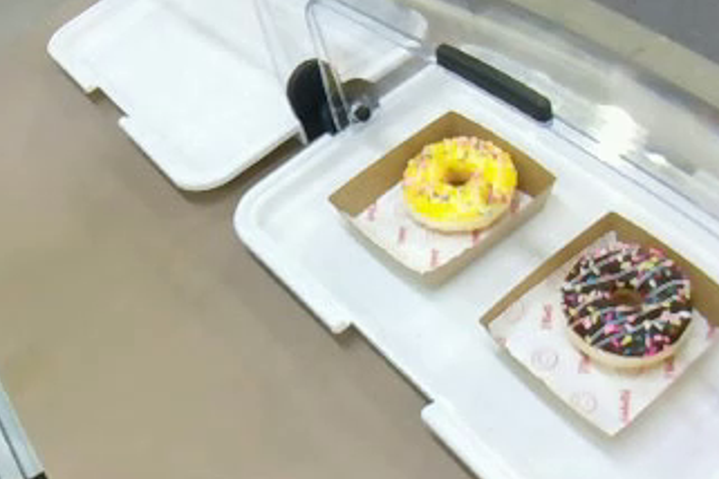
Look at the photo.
teleop here, will the yellow donut fit between the pads at 2 in open?
Answer: nope
Compute the depth of the cardboard box at (363, 198) in camera coordinates.
Answer: approx. 26.6 in
What distance separates the yellow donut from the camera?
Answer: approx. 25.5 in
